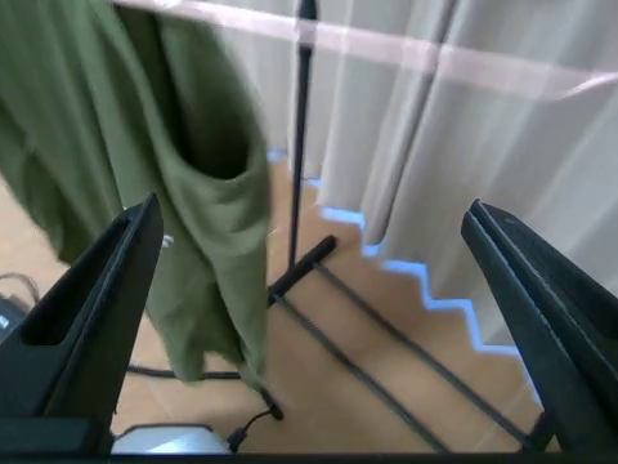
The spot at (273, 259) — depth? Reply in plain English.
Relative to the camera, the spot at (273, 259) sits at a depth of 130.3 cm.

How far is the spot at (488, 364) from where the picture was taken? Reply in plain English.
Seen from the camera, the spot at (488, 364) lies at a depth of 112.4 cm.

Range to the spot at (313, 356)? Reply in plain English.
Along the camera's viewing axis, the spot at (313, 356) is 113.8 cm out.

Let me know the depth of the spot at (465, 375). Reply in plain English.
The depth of the spot at (465, 375) is 111.0 cm.

